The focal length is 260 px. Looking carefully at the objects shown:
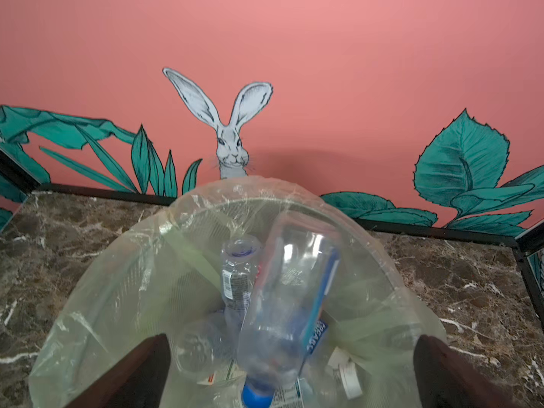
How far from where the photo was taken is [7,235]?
589mm

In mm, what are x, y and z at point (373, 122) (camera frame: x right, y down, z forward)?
(166, -123, 405)

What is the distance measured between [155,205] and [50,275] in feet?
0.736

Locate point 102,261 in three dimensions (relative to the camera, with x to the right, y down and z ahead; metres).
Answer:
(-0.140, 0.044, 0.223)

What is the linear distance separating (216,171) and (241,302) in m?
0.344

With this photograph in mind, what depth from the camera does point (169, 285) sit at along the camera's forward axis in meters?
0.258

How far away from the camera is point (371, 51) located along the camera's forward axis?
0.327m

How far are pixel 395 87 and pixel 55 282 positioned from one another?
27.13 inches

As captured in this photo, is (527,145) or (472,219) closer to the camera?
(527,145)

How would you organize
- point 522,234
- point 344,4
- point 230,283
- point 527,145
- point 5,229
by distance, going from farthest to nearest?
point 5,229 → point 522,234 → point 527,145 → point 344,4 → point 230,283

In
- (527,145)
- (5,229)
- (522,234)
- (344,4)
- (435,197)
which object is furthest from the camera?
(5,229)

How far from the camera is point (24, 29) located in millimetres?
391

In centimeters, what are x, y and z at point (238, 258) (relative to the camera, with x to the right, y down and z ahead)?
(-3.4, 5.3, 26.9)

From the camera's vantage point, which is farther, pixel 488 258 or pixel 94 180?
pixel 94 180

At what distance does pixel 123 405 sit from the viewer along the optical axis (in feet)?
0.241

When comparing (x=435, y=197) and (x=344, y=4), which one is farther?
(x=435, y=197)

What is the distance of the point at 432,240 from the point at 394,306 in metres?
0.409

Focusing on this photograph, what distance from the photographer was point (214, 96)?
16.60 inches

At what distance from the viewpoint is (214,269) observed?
0.958 ft

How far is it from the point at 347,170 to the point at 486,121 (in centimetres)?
22.5

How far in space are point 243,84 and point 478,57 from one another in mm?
318

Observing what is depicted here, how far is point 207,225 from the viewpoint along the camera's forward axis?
0.257 metres

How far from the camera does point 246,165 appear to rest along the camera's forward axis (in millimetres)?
528
